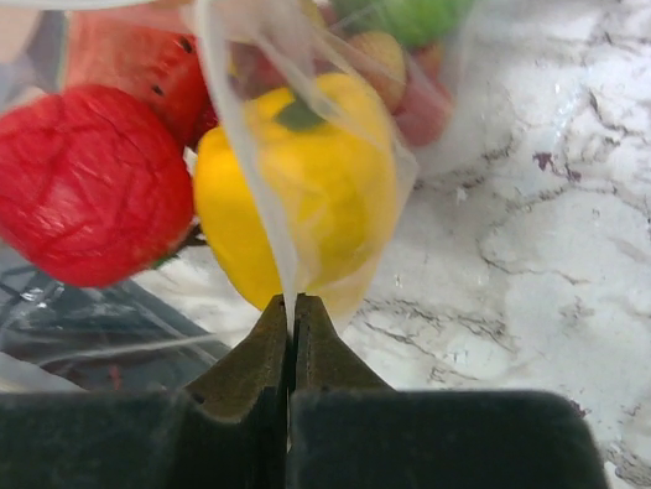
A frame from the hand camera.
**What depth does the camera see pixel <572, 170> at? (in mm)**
248

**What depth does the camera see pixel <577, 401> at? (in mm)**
261

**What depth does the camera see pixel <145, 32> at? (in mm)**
165

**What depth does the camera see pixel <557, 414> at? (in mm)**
32

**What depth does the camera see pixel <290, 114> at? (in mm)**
153

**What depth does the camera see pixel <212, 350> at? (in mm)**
386

